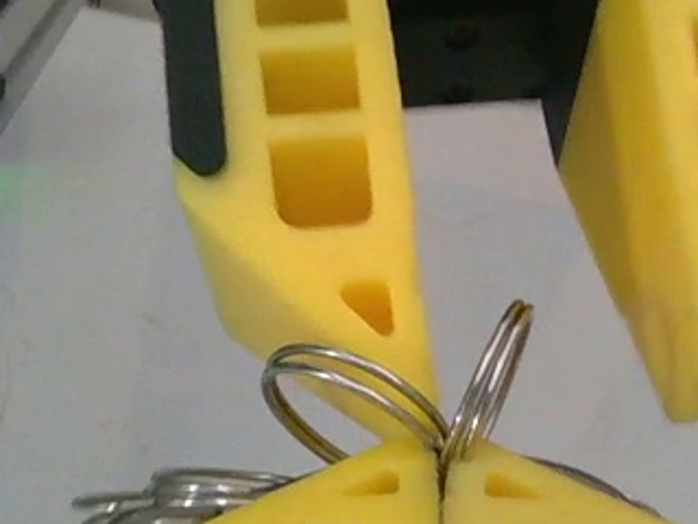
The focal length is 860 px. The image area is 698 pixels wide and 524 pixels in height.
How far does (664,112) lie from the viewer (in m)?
0.097

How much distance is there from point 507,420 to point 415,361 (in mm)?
303

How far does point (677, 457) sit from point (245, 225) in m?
0.350

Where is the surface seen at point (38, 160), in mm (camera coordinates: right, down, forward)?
(-159, -53, 453)

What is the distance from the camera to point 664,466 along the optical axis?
0.384 metres

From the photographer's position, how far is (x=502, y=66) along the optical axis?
0.501 feet

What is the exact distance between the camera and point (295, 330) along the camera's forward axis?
9.6cm

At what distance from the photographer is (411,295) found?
0.094 m

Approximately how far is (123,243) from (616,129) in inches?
13.10

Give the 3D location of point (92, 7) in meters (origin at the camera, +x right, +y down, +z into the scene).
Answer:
(-0.195, -0.195, 0.658)

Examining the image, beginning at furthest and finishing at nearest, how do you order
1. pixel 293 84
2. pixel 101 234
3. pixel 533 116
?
pixel 533 116
pixel 101 234
pixel 293 84

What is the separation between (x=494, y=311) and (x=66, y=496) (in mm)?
228

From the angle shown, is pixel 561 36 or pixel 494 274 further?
pixel 494 274

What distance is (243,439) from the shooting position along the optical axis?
0.340 metres

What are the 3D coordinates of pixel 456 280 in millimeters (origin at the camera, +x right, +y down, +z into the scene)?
(59, 9, 461)

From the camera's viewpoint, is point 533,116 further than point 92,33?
Yes

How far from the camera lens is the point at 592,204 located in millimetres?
131

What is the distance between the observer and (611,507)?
0.075 m

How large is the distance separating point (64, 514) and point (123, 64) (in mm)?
342

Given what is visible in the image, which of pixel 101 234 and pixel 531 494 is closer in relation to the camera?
pixel 531 494

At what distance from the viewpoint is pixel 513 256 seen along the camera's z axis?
0.494m

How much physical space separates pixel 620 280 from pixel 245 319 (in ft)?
0.176

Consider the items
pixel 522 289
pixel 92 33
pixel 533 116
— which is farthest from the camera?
pixel 533 116
